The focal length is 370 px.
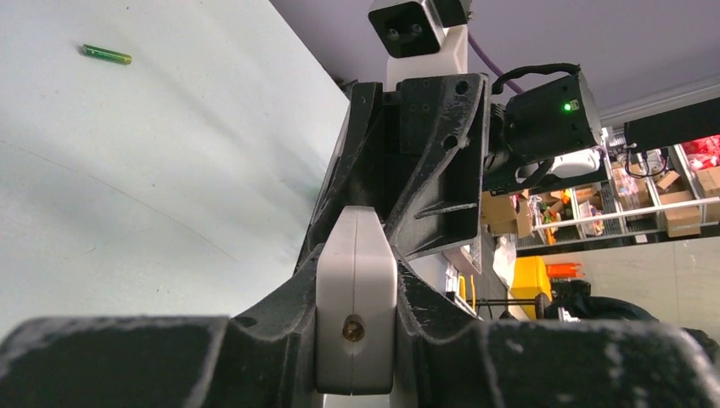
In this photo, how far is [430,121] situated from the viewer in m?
0.235

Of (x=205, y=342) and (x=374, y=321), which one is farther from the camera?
(x=374, y=321)

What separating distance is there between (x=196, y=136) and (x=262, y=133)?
0.112m

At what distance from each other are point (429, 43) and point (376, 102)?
0.165 ft

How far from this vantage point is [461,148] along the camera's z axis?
0.676 ft

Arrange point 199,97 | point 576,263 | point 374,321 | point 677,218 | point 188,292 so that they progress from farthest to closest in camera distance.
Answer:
point 576,263 > point 677,218 > point 199,97 > point 188,292 > point 374,321

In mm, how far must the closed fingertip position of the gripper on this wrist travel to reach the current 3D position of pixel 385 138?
130

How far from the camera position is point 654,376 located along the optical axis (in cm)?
3.1

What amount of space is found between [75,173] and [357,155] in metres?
0.294

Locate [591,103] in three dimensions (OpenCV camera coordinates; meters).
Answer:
(0.163, -0.072, 0.259)

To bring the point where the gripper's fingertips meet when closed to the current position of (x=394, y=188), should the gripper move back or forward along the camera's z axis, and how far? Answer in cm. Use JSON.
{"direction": "forward", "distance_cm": 10.8}

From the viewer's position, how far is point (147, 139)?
40.9 cm

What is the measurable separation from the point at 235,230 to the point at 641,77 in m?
0.768

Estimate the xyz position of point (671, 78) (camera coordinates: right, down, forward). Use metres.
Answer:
(0.573, -0.234, 0.672)

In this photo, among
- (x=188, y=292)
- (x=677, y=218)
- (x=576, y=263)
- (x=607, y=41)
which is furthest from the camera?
(x=576, y=263)

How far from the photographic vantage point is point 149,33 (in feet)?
1.435

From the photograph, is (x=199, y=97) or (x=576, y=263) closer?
(x=199, y=97)

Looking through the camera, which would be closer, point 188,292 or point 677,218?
point 188,292

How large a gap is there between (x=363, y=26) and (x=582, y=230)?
3974mm

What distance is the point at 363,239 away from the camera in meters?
0.109

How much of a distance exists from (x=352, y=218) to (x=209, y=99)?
42.1 cm

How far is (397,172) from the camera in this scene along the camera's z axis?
255 millimetres

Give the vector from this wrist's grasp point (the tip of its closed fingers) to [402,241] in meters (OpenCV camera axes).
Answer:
(0.022, 0.000, 0.041)

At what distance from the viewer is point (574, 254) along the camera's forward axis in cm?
395.9

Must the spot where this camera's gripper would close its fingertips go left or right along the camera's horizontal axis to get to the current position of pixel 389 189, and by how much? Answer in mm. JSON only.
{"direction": "right", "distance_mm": 20}

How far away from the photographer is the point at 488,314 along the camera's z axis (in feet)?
10.788

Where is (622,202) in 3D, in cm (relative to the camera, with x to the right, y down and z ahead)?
(257.8, -1.8, 358.9)
